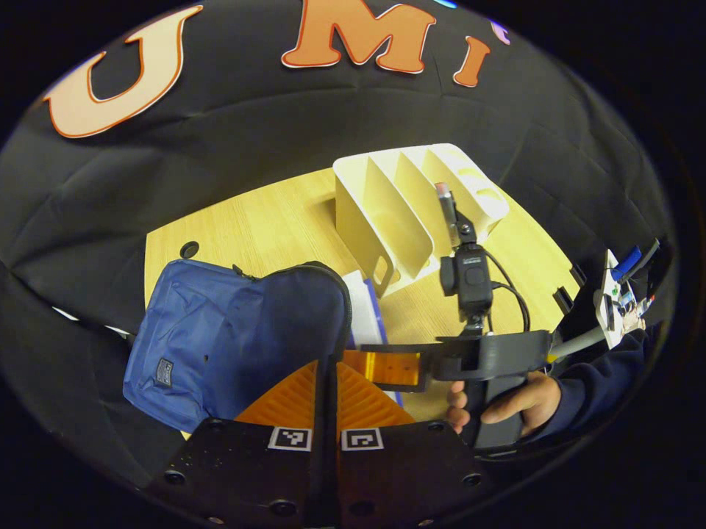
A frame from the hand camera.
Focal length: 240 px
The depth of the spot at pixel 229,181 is 518 mm.
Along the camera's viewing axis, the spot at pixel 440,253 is 503 mm out.
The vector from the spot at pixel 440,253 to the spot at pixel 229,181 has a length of 556 mm.
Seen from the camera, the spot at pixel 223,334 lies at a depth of 295 mm.
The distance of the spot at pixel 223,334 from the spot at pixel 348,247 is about 330 mm.
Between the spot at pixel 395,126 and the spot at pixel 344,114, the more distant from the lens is the spot at pixel 395,126.
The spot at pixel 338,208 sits 479 mm from the camera.
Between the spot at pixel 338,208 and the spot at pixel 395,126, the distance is 405 mm.
